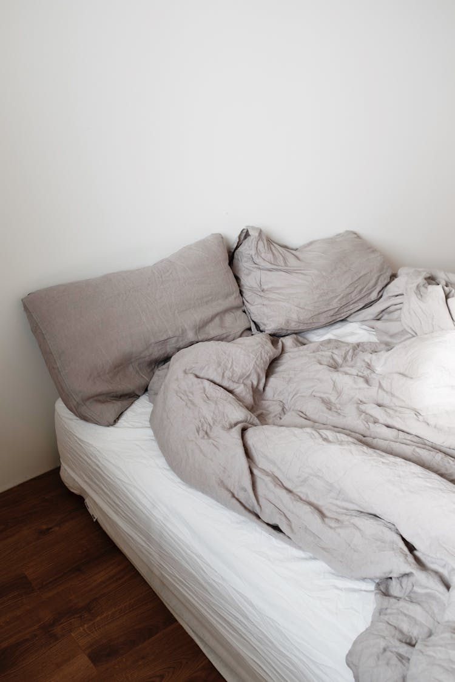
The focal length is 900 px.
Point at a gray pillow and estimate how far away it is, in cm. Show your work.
Location: (133, 325)
Endpoints: (49, 367), (233, 276)
Apparent size = sqrt((233 - 49)^2 + (367 - 276)^2) = 205 px
True size: about 64.0 cm
Distance from the camera = focal length * true size / apparent size = 900 * 64.0 / 205 = 281.0 cm
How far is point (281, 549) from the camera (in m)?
2.207
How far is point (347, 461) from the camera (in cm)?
223.2
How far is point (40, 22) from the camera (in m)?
2.651
